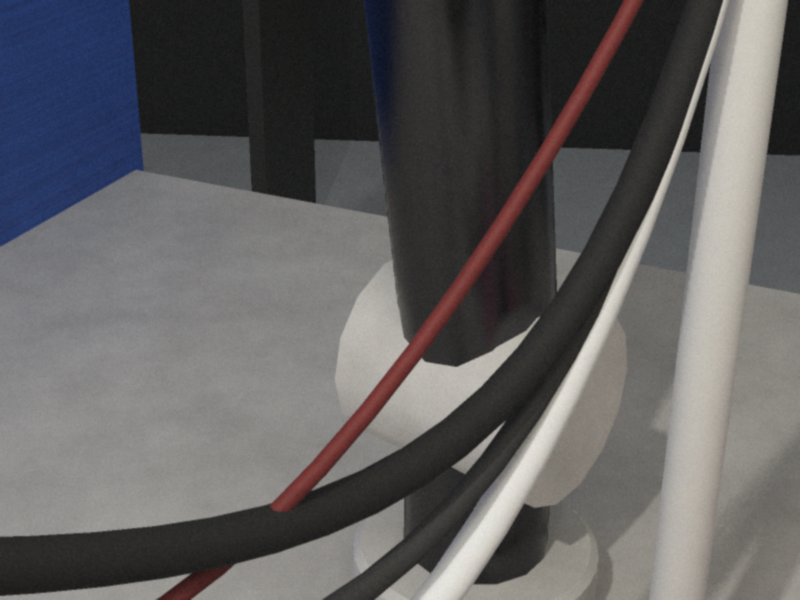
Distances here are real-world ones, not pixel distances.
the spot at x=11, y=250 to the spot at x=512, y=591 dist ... 0.591 metres
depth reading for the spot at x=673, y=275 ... 1.025 metres
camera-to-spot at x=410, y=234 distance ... 0.552 metres
